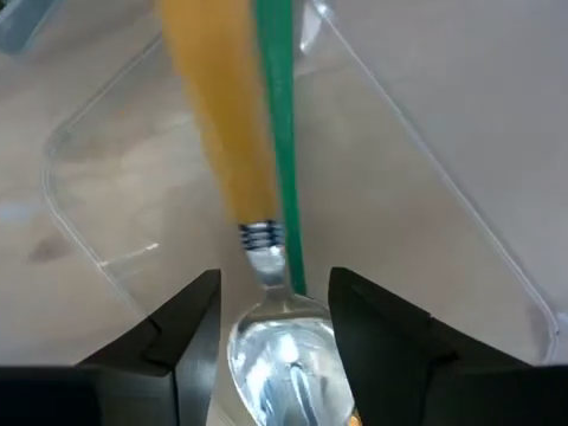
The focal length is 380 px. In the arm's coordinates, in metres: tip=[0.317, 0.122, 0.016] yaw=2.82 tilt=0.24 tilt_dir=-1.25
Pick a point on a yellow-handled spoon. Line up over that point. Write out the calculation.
Yellow-handled spoon: at (214, 118)
Going straight down, the gripper lands at: (280, 265)
Gap right in the image: about -0.021 m
Gap up in the image: about 0.049 m
Image right, in the arm's axes = (cos(yaw), sin(yaw)) = (cos(2.82), sin(2.82)) = (-0.949, 0.316)
Image up, in the arm's axes = (-sin(yaw), cos(yaw)) = (-0.316, -0.949)
Move = gap right * image right + gap up * image up = -0.021 * (-0.949, 0.316) + 0.049 * (-0.316, -0.949) = (0.004, -0.053) m
New position = tip + move = (0.317, 0.122) + (0.004, -0.053) = (0.321, 0.069) m
Length of the move = sqrt(0.004^2 + (-0.053)^2) = 0.053 m
Lined up before the move (within 0.02 m)? 0.053 >= 0.02, so no
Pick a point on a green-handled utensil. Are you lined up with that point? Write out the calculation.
Green-handled utensil: at (276, 96)
Going straight down, the gripper lands at: (280, 265)
Gap right in the image: about -0.002 m
Gap up in the image: about 0.056 m
Image right, in the arm's axes = (cos(yaw), sin(yaw)) = (cos(2.82), sin(2.82)) = (-0.949, 0.316)
Image up, in the arm's axes = (-sin(yaw), cos(yaw)) = (-0.316, -0.949)
Move = gap right * image right + gap up * image up = -0.002 * (-0.949, 0.316) + 0.056 * (-0.316, -0.949) = (-0.016, -0.054) m
New position = tip + move = (0.317, 0.122) + (-0.016, -0.054) = (0.301, 0.068) m
Length of the move = sqrt((-0.016)^2 + (-0.054)^2) = 0.056 m
Lined up (within 0.02 m)? 0.056 >= 0.02, so no
